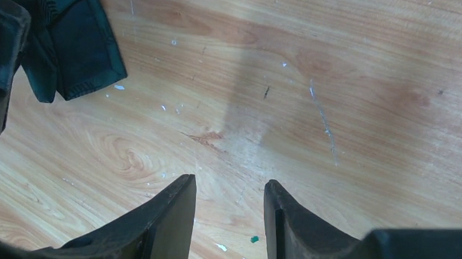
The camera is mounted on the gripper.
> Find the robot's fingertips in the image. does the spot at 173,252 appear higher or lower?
lower
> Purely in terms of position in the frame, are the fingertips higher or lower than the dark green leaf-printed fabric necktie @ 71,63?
lower
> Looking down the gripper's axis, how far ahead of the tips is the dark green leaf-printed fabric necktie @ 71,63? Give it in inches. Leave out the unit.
4.0
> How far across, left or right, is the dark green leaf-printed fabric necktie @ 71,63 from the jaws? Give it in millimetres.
left: 110
